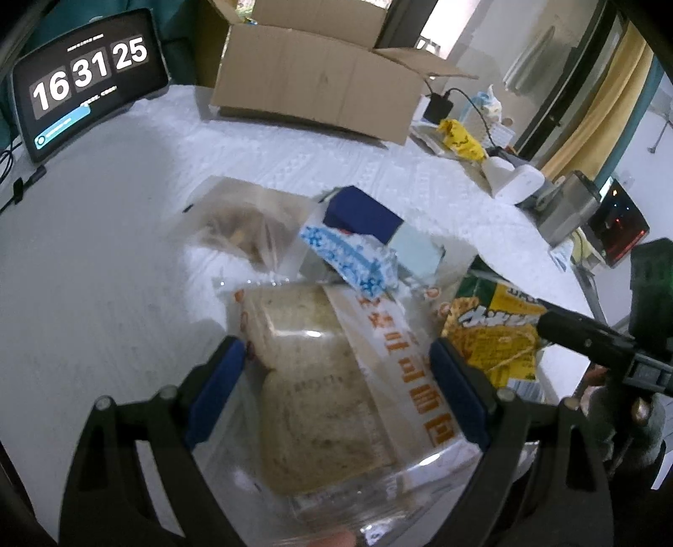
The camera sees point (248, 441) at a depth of 10.4 cm.
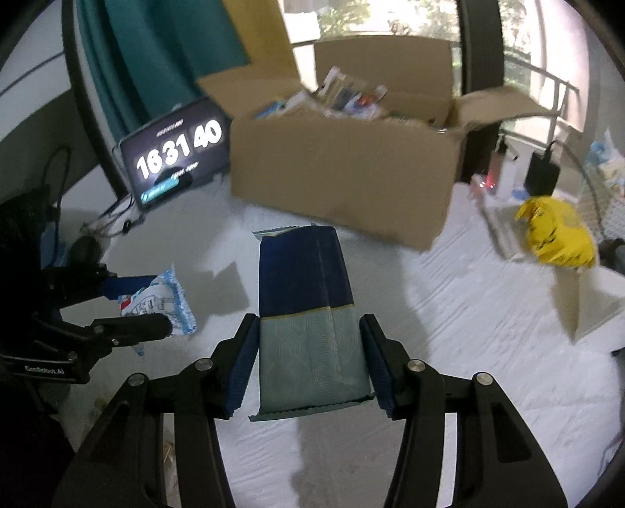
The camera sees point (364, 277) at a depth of 22.9 cm.
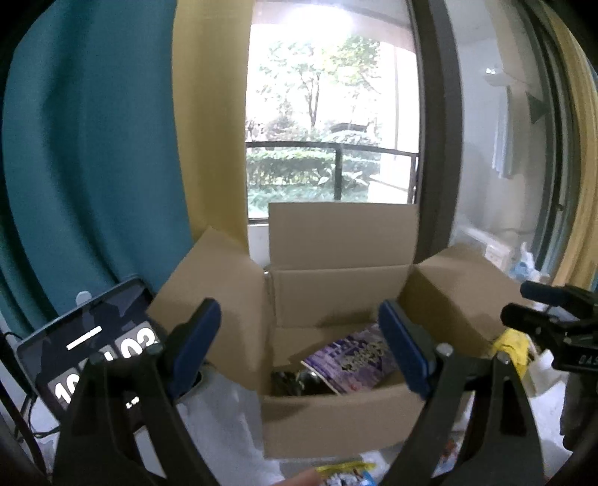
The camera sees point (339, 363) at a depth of 28.4 cm.
